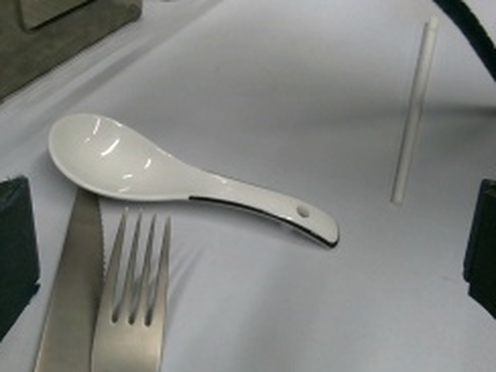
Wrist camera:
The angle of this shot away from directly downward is 44 deg.
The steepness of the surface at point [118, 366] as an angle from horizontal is 1 deg.
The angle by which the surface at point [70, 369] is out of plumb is 88 deg.
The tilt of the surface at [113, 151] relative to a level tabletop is 34 deg.
